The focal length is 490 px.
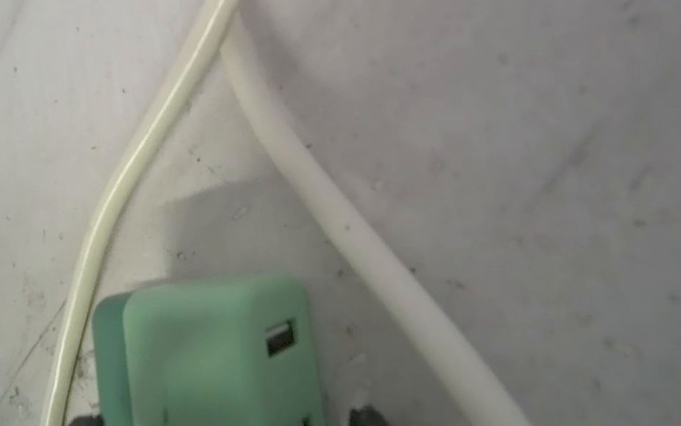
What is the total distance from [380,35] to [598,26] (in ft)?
0.117

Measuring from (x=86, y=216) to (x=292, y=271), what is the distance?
78mm

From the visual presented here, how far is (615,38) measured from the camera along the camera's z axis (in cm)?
8.7

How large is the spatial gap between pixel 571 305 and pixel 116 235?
0.115m

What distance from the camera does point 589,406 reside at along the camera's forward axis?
3.64 inches

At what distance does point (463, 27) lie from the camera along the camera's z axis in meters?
0.096

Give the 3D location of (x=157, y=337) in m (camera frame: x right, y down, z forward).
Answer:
(-0.039, 0.025, 0.101)

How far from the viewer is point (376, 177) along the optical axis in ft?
0.344

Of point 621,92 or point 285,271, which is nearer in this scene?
point 621,92

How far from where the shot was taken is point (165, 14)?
0.418ft

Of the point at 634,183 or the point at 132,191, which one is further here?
the point at 132,191

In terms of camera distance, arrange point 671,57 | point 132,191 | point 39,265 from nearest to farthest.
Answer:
1. point 671,57
2. point 132,191
3. point 39,265

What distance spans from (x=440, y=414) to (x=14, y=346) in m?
0.157

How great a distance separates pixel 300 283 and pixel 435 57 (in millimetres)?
52

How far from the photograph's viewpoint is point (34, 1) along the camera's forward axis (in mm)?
156

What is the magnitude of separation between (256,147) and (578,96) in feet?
0.211

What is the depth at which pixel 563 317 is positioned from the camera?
0.093 m

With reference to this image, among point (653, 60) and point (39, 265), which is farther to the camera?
point (39, 265)

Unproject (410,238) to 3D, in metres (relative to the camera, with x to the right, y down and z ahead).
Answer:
(0.012, 0.004, 0.103)

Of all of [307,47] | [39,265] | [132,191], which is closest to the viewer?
[307,47]

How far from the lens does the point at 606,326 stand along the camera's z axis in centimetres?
9.1

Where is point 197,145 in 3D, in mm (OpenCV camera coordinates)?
(-38, -17, 125)

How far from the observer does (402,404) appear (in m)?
0.107
